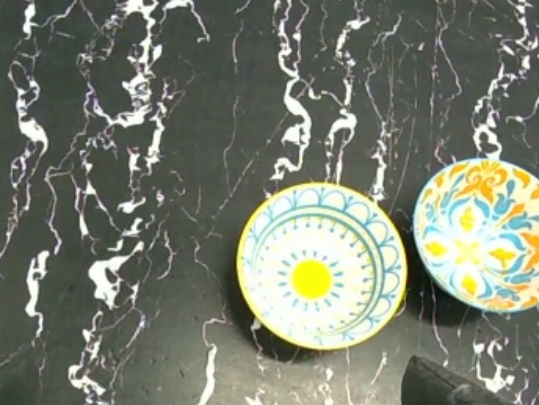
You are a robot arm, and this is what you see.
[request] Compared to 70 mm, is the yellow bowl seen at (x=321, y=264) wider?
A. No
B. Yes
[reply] B.
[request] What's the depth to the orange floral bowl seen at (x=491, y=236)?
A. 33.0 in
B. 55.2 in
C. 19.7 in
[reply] C.
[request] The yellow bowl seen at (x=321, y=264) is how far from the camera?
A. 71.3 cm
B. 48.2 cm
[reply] B.
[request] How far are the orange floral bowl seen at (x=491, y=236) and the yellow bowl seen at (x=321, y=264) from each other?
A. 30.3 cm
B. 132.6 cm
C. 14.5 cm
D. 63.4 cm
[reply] C.
